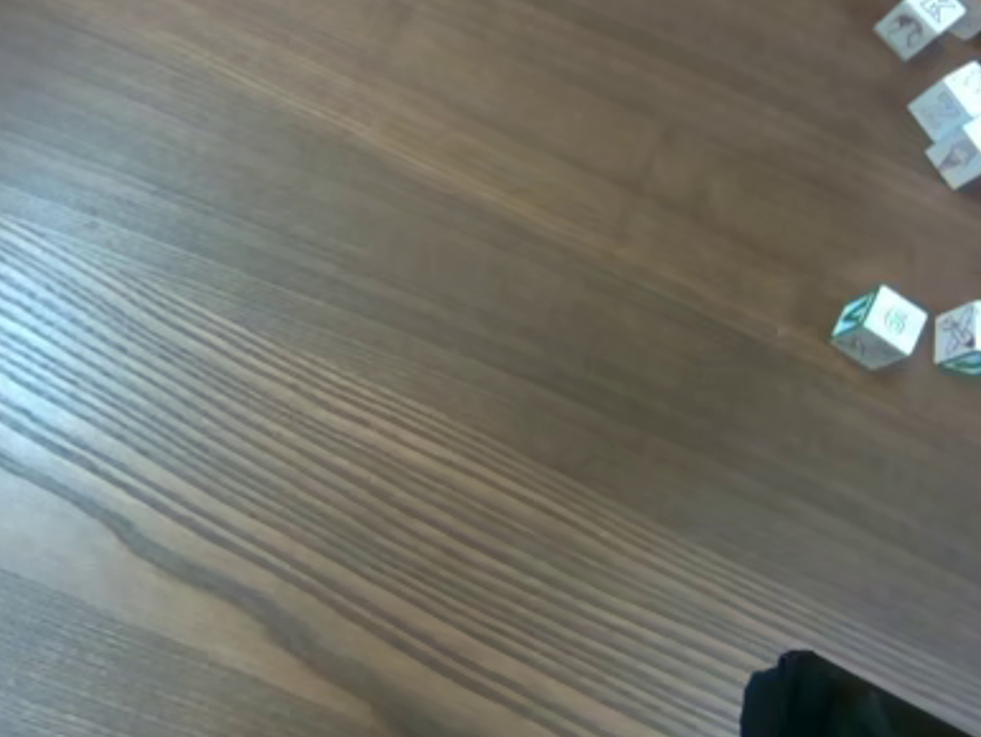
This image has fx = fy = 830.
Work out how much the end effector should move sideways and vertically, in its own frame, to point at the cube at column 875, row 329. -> 267 mm to the right; 82 mm down
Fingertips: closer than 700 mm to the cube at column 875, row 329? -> yes
